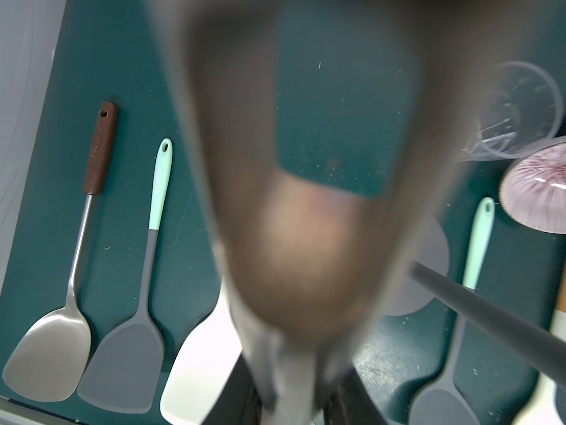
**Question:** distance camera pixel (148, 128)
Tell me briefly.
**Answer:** Approximately 0.326 meters.

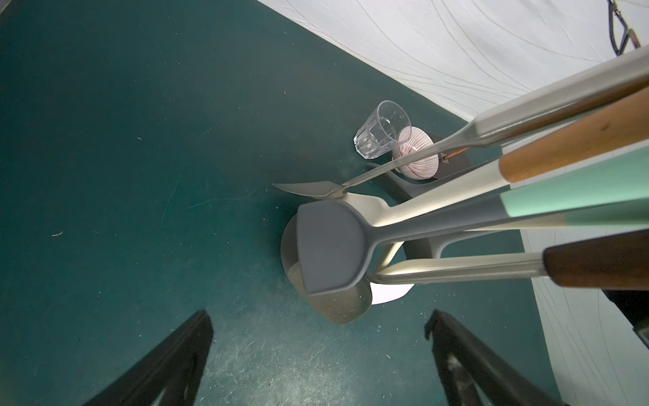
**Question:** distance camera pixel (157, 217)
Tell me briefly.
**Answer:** Approximately 0.291 meters.

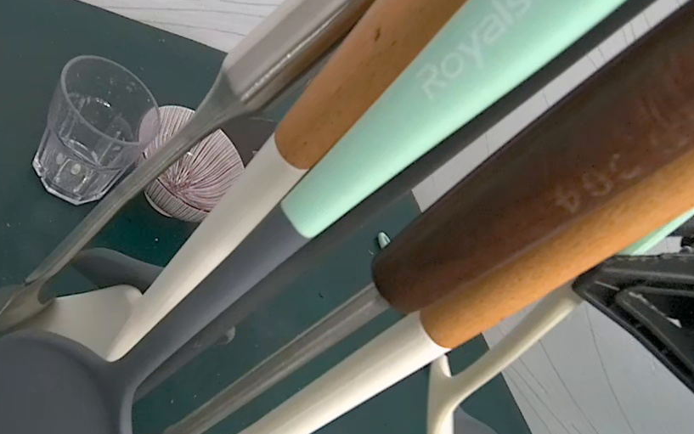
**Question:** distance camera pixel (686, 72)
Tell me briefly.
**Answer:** Approximately 0.105 meters.

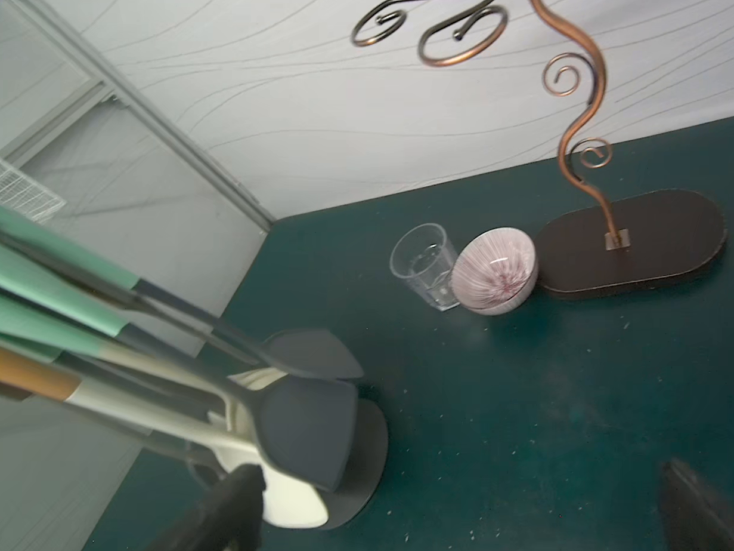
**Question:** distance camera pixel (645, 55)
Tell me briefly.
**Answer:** Approximately 0.452 meters.

